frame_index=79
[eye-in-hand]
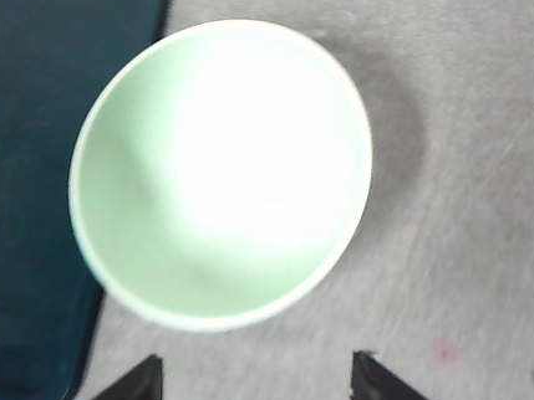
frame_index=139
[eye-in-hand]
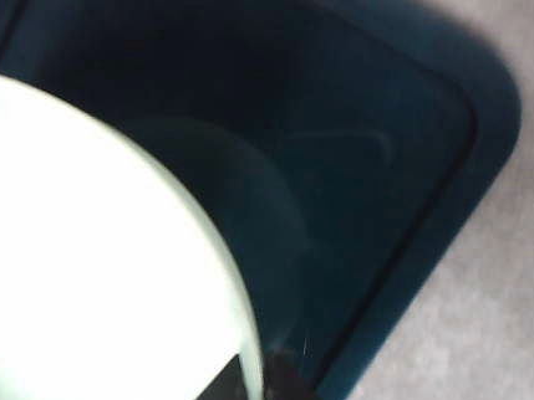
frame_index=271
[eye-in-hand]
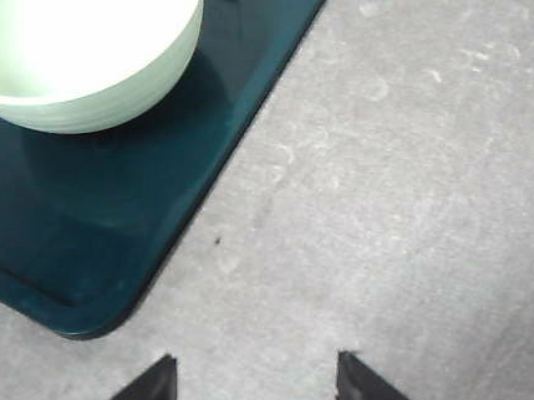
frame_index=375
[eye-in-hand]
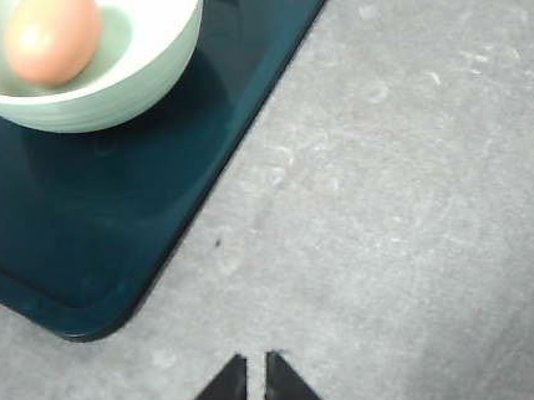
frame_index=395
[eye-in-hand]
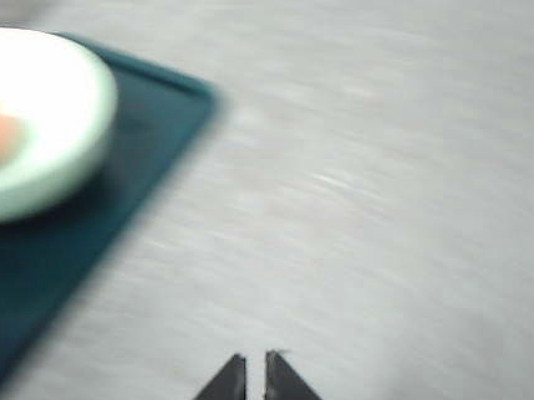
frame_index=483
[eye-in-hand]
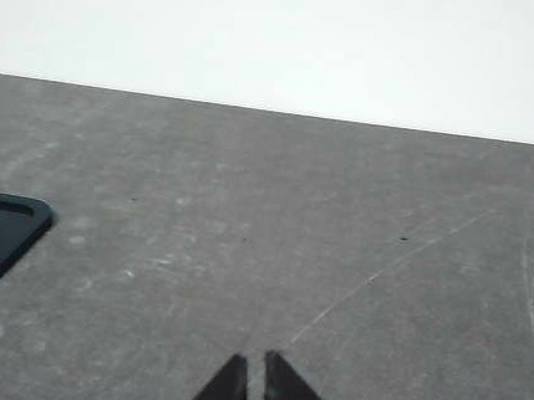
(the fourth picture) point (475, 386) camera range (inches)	9.0
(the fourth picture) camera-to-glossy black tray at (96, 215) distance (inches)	10.8
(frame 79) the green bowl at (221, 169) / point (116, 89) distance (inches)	2.7
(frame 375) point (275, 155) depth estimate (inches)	11.4
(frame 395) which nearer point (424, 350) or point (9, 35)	point (424, 350)
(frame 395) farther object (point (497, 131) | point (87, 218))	point (497, 131)
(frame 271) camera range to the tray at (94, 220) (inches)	10.7
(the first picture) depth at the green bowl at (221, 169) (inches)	12.1
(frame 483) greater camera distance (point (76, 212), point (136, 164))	point (136, 164)
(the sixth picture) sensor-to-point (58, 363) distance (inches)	11.7
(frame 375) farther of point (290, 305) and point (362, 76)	point (362, 76)
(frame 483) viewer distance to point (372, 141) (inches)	26.3
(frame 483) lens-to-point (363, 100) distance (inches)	28.2
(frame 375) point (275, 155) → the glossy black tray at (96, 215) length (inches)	3.7
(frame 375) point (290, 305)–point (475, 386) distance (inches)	3.3
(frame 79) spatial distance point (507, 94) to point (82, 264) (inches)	9.2
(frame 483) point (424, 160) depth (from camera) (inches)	24.8
